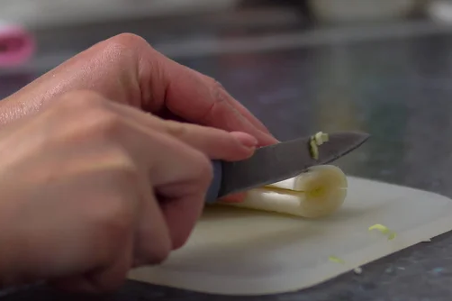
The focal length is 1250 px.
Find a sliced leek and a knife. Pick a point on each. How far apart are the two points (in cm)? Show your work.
Sliced leek: at (301, 194), depth ≈ 74.5 cm
Knife: at (278, 162), depth ≈ 70.4 cm
Offset across the image ≈ 2.5 cm
Depth offset = 74.5 - 70.4 = 4.1 cm
Distance = sqrt(offset across the image^2 + depth offset^2) = sqrt(2.5^2 + 4.1^2) = 4.8 cm
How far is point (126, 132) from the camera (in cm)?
59.4
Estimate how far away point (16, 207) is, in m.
0.574
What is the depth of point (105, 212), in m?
0.576
